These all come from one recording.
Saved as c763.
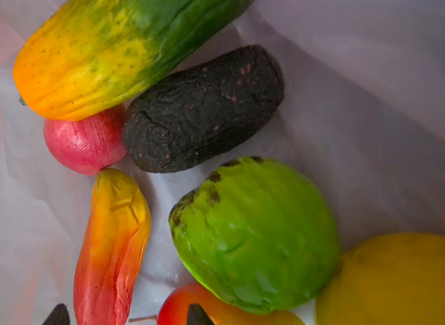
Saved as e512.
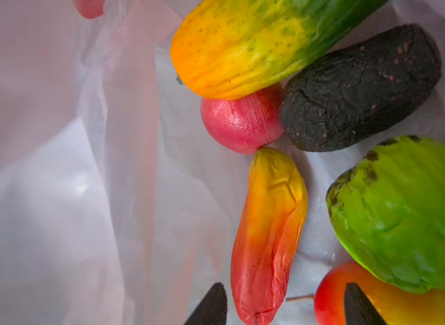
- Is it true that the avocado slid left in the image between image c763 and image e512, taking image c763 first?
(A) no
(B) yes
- (A)
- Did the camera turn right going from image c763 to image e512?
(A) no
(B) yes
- (A)
